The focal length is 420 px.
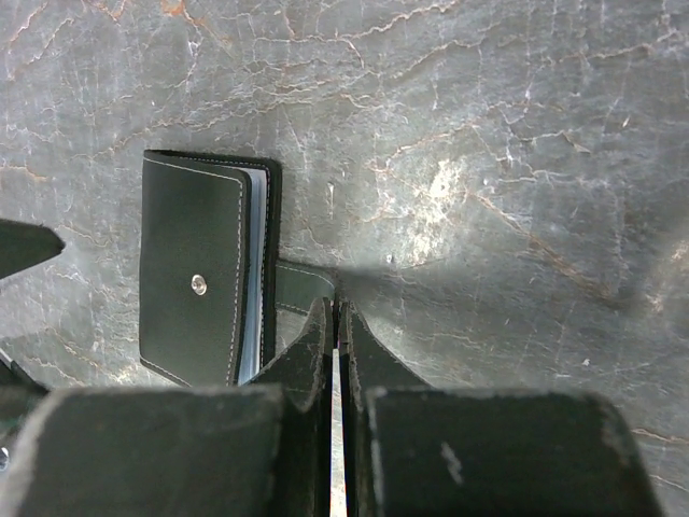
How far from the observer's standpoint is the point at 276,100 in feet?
0.552

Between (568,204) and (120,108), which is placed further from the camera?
(120,108)

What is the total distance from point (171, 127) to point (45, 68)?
0.129 m

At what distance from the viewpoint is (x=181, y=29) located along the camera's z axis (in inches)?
7.52

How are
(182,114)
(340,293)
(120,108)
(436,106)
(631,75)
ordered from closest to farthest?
1. (631,75)
2. (436,106)
3. (340,293)
4. (182,114)
5. (120,108)

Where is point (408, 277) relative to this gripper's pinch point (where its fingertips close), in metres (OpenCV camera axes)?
(0.025, -0.011, 0.000)

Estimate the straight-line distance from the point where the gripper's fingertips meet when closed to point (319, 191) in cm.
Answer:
4.7

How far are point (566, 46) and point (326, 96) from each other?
79 mm

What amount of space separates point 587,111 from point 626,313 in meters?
0.056

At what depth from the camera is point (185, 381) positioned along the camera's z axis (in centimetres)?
19.6

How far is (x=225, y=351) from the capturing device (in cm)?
17.7

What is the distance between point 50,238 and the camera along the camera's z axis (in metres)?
0.185

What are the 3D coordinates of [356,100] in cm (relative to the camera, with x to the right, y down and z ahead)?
(0.5, -5.6, 14.9)

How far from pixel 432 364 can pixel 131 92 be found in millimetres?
201

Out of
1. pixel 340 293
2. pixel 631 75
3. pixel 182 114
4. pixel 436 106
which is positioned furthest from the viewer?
pixel 182 114

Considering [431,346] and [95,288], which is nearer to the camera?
[431,346]

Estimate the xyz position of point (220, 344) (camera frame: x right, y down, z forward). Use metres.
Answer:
(-0.052, 0.036, 0.179)

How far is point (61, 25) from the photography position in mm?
244

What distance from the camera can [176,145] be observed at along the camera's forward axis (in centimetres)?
20.6

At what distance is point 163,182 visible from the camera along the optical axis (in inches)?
7.30

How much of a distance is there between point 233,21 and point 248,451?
18.6cm

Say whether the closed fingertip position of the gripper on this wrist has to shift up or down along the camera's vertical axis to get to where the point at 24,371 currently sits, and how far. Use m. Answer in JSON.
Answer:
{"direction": "down", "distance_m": 0.079}

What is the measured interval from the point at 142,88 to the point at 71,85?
7.2cm

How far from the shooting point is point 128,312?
0.255 m

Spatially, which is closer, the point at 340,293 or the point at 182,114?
the point at 340,293

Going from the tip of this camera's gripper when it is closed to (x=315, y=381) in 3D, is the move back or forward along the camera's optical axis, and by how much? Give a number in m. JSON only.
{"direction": "back", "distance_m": 0.069}

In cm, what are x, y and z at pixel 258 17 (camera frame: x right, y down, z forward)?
(-3.3, -9.6, 16.6)
